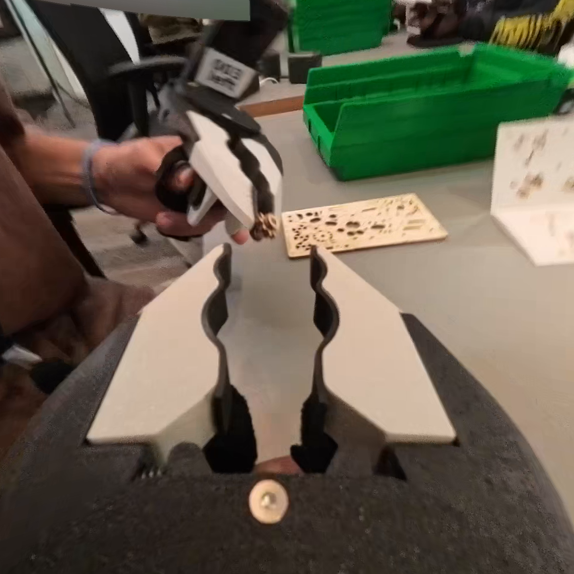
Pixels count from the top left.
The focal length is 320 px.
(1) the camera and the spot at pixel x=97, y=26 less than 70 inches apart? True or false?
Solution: true
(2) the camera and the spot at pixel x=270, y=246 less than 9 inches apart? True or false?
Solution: false
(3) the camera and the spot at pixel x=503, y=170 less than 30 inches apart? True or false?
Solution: true
